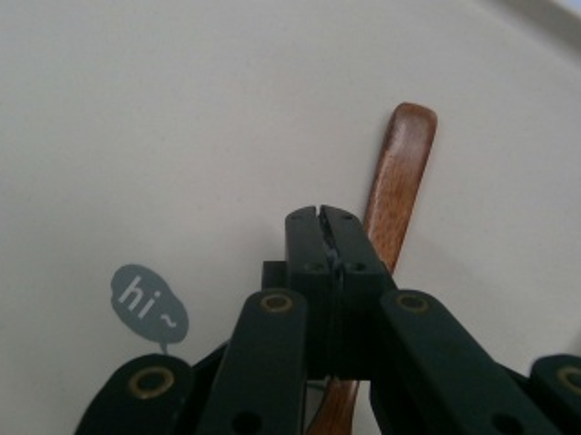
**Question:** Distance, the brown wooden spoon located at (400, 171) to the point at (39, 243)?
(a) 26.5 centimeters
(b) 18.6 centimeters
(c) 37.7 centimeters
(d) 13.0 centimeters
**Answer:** d

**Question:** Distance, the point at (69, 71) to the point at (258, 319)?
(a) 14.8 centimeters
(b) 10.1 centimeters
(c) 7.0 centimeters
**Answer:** a

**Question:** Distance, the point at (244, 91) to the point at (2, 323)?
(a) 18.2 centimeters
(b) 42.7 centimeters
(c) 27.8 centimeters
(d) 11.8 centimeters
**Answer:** d

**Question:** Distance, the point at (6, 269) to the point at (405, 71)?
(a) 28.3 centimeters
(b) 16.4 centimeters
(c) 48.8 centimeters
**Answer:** b

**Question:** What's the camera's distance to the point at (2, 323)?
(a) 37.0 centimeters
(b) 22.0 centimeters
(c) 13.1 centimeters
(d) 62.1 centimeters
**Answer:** c

